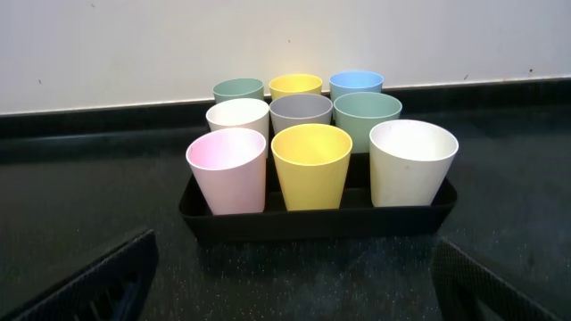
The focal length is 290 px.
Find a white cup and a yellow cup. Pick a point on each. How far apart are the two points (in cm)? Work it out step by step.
White cup: pixel (413, 145), depth: about 28.6 cm
Yellow cup: pixel (312, 146), depth: about 29.9 cm
Gap in the image plane: about 9.8 cm
Depth gap = 29.9 - 28.6 = 1.3 cm
Total distance = sqrt(gap in the image plane^2 + depth gap^2) = sqrt(9.8^2 + 1.3^2) = 9.9 cm
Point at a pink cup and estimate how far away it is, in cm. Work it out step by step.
Location: (225, 154)
Opposite edges: (226, 128), (226, 213)
Size in the image = 213 - 128 = 85 px
True size: about 8.9 cm
Distance from the camera = focal length * true size / size in the image = 290 * 8.9 / 85 = 30.4 cm
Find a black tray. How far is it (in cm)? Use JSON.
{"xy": [359, 219], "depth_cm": 26.6}
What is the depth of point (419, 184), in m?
0.249
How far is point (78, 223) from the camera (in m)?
0.336
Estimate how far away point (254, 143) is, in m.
0.297
